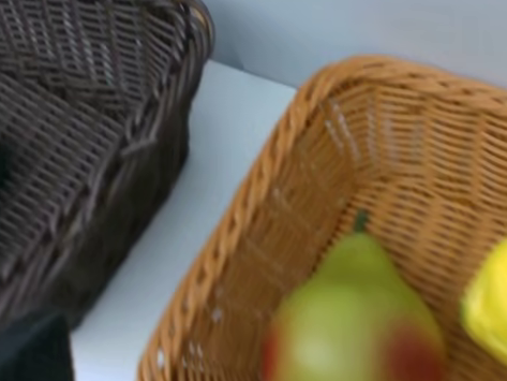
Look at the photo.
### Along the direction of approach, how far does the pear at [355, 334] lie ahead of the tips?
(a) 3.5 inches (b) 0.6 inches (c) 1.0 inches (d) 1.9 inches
(a) 3.5 inches

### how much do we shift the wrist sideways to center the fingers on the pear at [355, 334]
0.4 inches to the right

